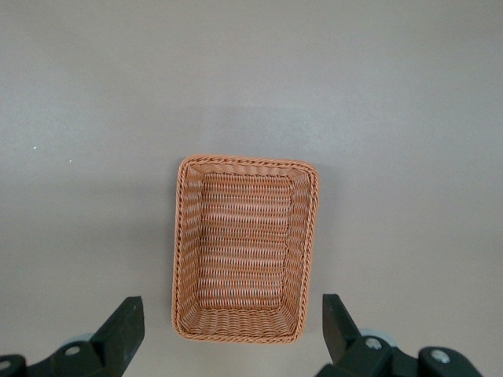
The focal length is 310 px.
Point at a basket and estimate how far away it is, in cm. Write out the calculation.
Position in the image: (247, 210)
Edge pixels: (237, 341), (250, 158)
Size in the image = √((250 - 237)² + (341 - 158)²) = 183 px
True size ≈ 33.7 cm
Distance from the camera = focal length × true size / size in the image = 310 × 33.7 / 183 = 57.1 cm
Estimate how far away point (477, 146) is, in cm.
58.2
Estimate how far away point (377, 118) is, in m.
0.57
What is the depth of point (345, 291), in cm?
61.4
